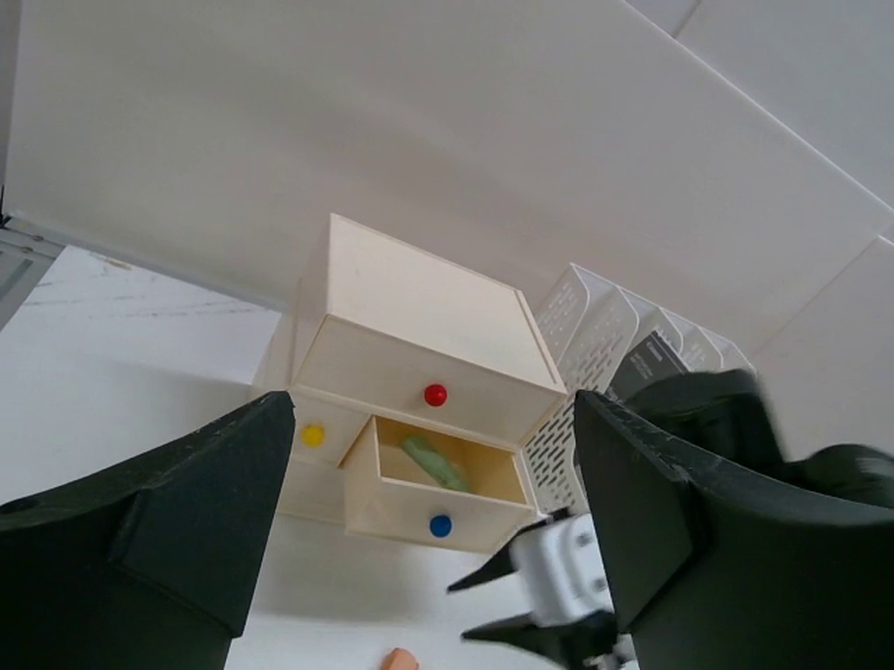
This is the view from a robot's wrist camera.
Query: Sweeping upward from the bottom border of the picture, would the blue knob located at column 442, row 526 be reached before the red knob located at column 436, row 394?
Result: yes
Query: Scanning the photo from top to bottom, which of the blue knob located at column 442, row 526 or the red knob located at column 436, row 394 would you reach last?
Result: the blue knob
